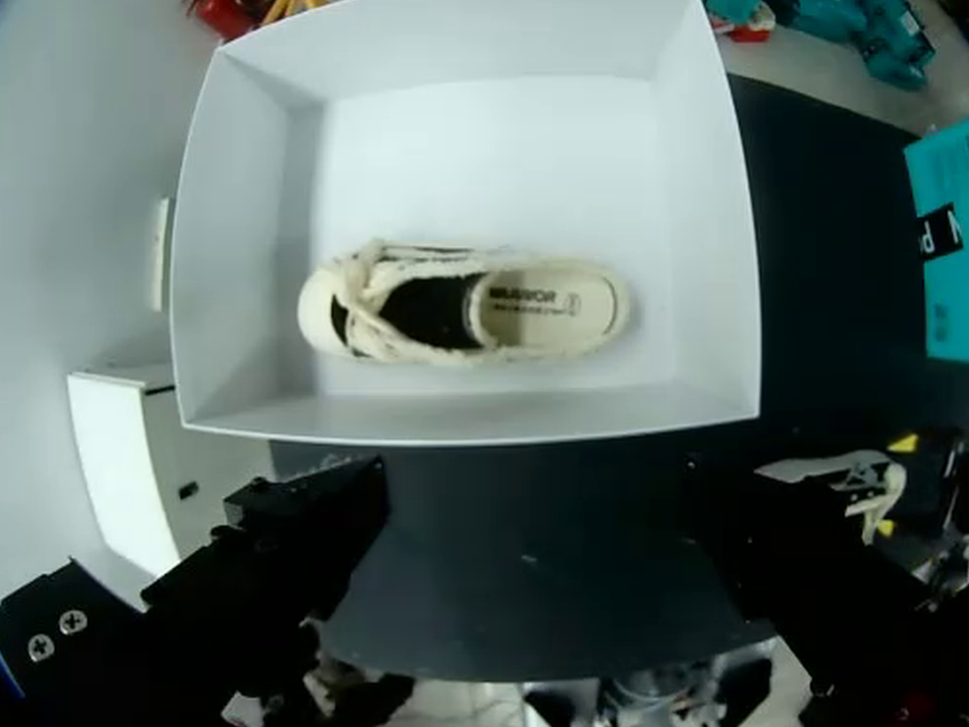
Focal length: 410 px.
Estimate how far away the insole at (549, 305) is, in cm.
31.5
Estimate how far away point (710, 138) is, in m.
0.237
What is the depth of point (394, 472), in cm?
34.2
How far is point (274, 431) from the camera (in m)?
0.210
